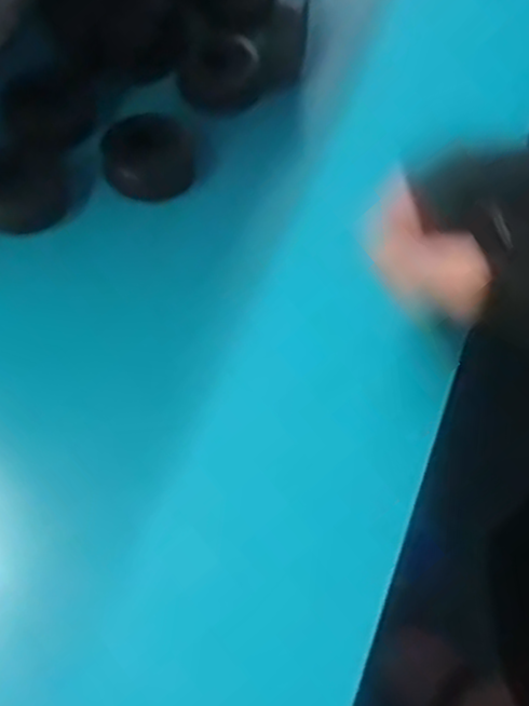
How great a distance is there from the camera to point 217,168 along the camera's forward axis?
14.75 inches

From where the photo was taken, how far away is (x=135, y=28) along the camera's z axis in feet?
1.254

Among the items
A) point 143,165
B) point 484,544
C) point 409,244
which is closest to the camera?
point 409,244

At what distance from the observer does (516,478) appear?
0.596 m

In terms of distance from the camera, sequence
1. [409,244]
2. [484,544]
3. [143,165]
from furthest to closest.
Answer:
[484,544], [143,165], [409,244]

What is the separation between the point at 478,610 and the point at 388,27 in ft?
1.284

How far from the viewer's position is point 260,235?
0.368 meters

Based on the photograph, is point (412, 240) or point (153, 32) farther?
point (153, 32)

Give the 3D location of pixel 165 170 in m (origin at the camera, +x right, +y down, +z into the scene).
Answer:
(-0.042, -0.078, 0.361)

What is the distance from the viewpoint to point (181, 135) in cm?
37.1

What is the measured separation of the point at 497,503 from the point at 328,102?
1.076 ft

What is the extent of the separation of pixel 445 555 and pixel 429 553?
11mm

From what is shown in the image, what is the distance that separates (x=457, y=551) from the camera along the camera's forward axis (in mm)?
598

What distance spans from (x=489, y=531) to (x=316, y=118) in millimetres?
338

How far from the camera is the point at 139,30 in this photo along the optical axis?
0.382 meters

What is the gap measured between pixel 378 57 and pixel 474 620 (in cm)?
38.5

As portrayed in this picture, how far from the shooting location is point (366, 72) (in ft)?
1.371

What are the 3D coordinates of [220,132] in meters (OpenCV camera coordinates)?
(-0.020, -0.100, 0.382)

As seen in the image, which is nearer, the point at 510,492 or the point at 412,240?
the point at 412,240

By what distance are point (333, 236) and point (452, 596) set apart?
333 mm

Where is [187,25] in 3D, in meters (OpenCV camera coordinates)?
(-0.036, -0.151, 0.390)

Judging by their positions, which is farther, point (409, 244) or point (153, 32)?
point (153, 32)

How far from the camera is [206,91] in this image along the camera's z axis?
0.385 metres
